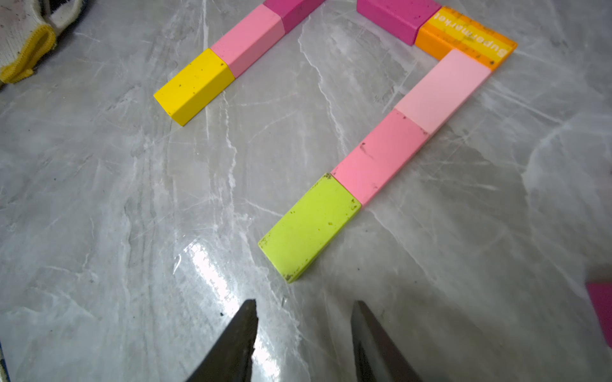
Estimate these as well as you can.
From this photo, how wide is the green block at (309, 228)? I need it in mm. approx. 30 millimeters
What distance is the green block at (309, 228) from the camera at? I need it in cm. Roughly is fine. approx. 13 centimeters
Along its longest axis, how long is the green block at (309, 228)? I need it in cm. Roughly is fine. approx. 6 centimeters
